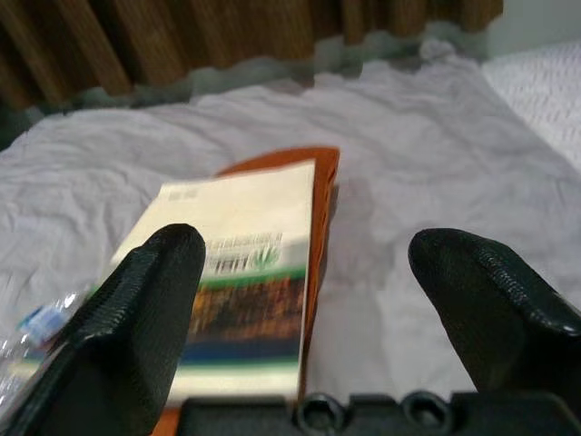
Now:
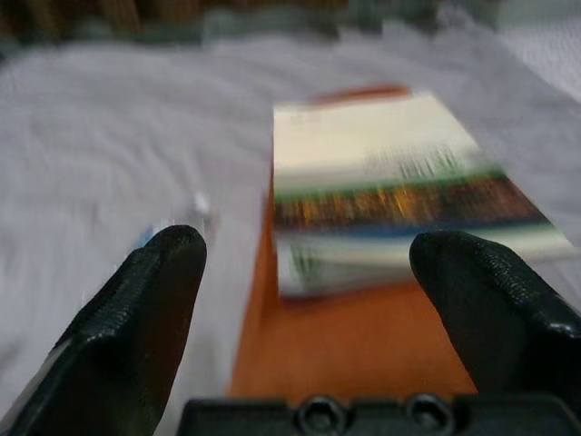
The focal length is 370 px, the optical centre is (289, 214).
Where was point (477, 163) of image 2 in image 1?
[291, 259]
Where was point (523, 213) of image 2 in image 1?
[284, 331]
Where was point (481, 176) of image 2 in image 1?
[282, 276]
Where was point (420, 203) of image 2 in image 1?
[204, 308]
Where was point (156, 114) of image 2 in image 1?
[122, 176]
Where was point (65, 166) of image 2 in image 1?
[27, 232]
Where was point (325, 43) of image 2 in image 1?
[300, 90]
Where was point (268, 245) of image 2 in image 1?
hidden
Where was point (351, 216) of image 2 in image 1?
hidden
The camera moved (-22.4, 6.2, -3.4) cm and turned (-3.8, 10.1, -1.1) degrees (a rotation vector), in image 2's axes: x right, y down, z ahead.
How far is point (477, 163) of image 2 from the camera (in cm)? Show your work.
Same point in image 1: (291, 259)
Lens distortion: small
Without the rotation = (291, 259) rotated by (3.8, -10.1, 1.1) degrees = (225, 234)
Disparity in x = 225 − 477 = -252 px
Pixels from centre = 225 − 289 = -64 px
Depth = (focal length × move right − pixels from centre × move ahead) ÷ disparity = (370 × (-22.4) − (-64) × (-3.4)) ÷ (-252) = (-8288 − 217.6) ÷ (-252) = -8505.6 ÷ (-252) = 33.8 cm
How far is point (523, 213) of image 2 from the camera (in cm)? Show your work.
Same point in image 1: (284, 331)
Lens distortion: small
Without the rotation = (284, 331) rotated by (3.8, -10.1, 1.1) degrees = (217, 306)
Disparity in x = 217 − 523 = -306 px
Pixels from centre = 217 − 289 = -72 px
Depth = (focal length × move right − pixels from centre × move ahead) ÷ disparity = (370 × (-22.4) − (-72) × (-3.4)) ÷ (-306) = (-8288 − 244.8) ÷ (-306) = -8532.8 ÷ (-306) = 27.9 cm
